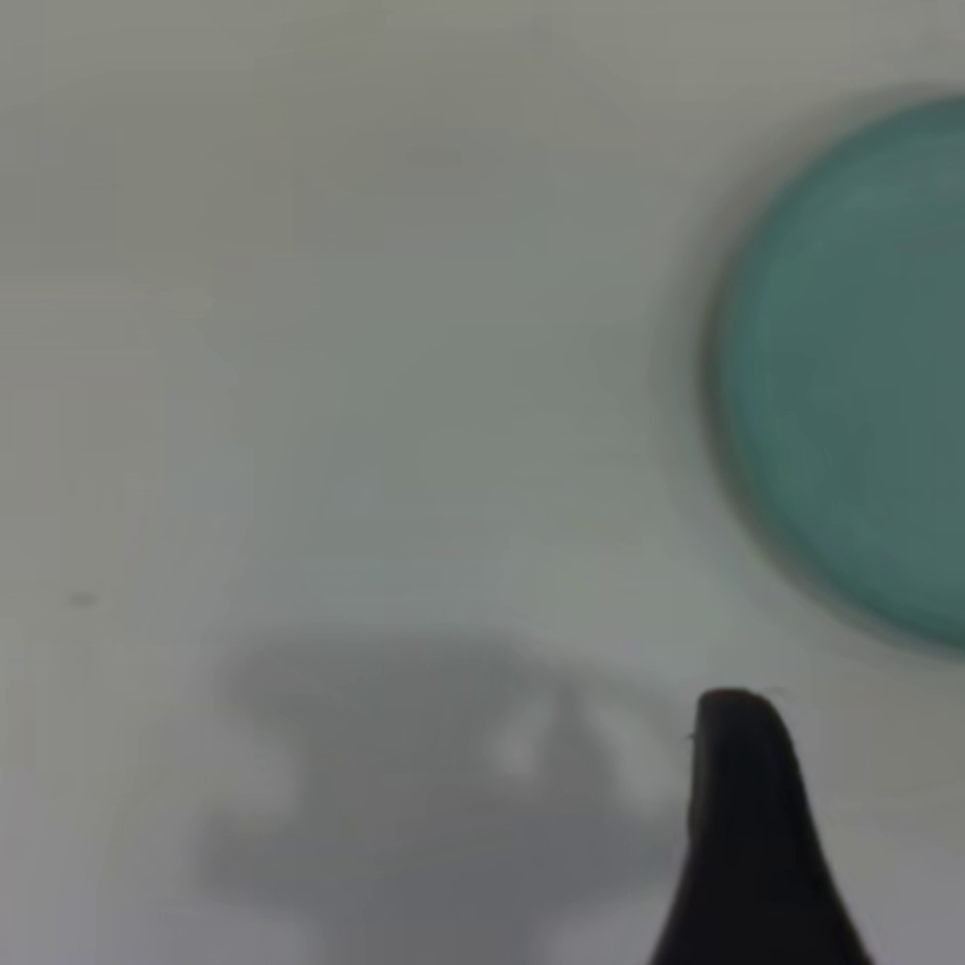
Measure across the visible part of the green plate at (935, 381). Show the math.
True size ≈ 20.3 cm
Opposite edges: (935, 103), (935, 639)
Size in the image = 639 − 103 = 536 px
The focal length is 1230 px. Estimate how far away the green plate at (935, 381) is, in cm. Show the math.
Distance = focal length × true size ÷ size in the image = 1230 × 20.3 ÷ 536 = 46.6 cm
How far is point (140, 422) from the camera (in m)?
0.439
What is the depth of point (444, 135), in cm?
46.4
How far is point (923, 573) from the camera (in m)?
0.439
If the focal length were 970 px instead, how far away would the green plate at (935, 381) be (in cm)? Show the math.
Distance = focal length × true size ÷ size in the image = 970 × 20.3 ÷ 536 = 36.7 cm
